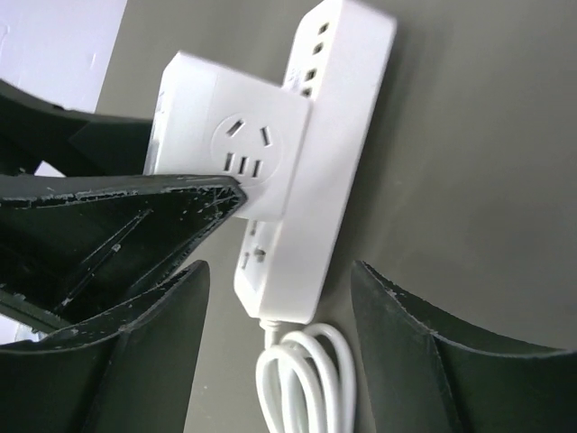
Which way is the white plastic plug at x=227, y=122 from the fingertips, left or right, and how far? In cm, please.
About 2.0 cm to the left, I think.
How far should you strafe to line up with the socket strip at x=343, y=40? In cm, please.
Roughly 2.9 cm to the right.
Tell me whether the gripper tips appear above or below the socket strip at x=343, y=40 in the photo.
In the photo, the gripper tips are below the socket strip at x=343, y=40.
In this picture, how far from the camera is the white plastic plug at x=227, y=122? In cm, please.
14.0 cm or so.
